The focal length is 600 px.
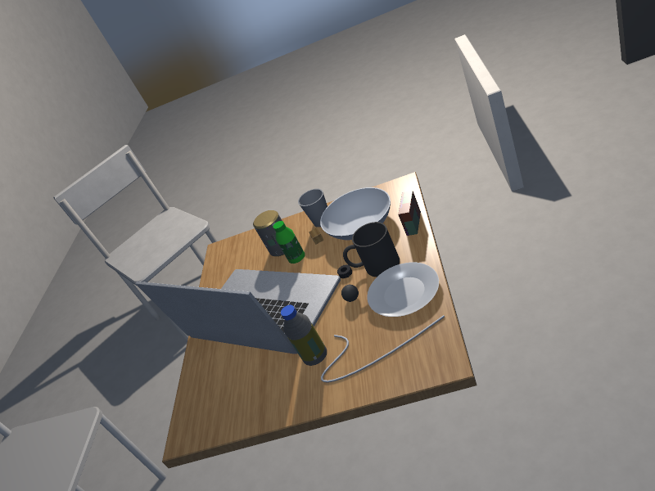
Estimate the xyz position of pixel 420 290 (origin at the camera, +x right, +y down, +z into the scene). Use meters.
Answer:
(0.204, 0.100, 1.320)

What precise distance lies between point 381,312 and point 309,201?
0.487 meters

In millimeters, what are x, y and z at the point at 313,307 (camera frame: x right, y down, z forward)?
(-32, 144, 1402)

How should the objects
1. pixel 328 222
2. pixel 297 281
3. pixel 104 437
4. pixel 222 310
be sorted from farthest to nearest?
pixel 104 437, pixel 328 222, pixel 297 281, pixel 222 310

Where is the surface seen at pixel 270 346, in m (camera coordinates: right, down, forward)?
(-0.128, 0.227, 1.347)

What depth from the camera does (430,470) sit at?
6.462ft

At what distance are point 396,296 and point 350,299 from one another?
105mm

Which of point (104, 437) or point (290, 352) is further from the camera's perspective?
point (104, 437)

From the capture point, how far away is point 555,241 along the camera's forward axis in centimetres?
252.1

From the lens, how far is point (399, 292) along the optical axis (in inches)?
52.82

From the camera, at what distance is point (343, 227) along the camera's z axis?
5.285 feet

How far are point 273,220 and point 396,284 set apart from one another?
394 mm

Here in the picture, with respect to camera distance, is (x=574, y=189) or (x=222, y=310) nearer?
(x=222, y=310)

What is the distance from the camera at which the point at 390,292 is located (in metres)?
1.352

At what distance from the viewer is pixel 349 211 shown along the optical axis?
1.640 meters

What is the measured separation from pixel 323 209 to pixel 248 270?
0.862 feet

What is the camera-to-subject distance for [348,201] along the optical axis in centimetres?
164.4

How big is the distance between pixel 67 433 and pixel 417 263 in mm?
1449

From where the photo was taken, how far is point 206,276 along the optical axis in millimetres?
1696

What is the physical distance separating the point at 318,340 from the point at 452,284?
4.636ft

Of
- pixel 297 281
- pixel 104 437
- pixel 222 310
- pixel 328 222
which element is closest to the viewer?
pixel 222 310

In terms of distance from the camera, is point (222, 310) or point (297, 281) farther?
point (297, 281)

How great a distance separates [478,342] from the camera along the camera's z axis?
228.3cm
